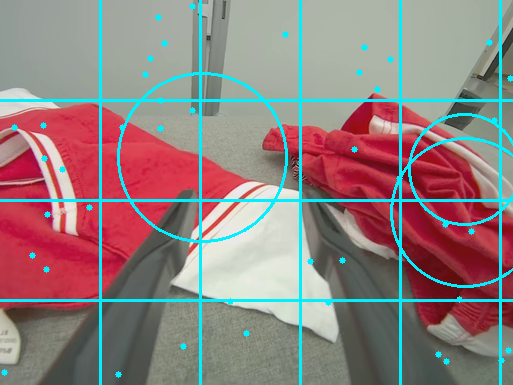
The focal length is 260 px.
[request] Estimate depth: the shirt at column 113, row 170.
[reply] I'd say 7.7 inches.
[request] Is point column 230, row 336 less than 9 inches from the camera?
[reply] Yes
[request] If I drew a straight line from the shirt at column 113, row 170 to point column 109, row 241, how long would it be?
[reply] approx 2.2 inches
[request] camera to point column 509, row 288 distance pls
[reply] It's roughly 6.1 inches from the lens.
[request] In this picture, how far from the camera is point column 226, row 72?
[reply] The camera is 25.4 inches from point column 226, row 72.
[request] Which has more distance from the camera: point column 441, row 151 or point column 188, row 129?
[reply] Point column 188, row 129 is further.
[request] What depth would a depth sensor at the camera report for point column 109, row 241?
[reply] Somewhere near 6.7 inches.
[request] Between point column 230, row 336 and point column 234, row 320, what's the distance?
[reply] 0.4 inches or so.
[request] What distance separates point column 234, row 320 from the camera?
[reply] It's about 6.7 inches away.
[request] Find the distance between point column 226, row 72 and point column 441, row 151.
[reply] 22.3 inches or so.
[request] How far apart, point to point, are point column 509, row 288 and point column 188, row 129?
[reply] They're about 13.3 inches apart.
